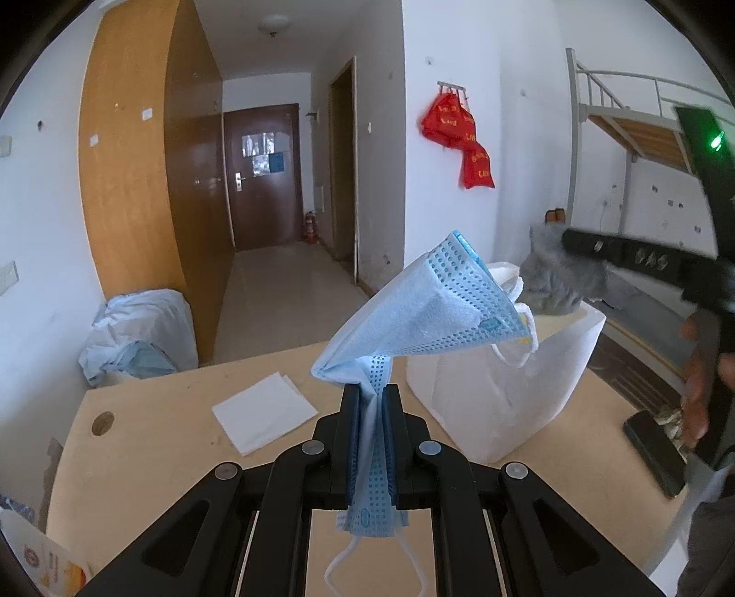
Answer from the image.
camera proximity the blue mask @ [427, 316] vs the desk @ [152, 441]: blue mask
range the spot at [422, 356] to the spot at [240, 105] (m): 4.06
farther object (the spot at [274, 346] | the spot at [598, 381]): spot at [274, 346]
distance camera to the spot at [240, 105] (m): 2.62
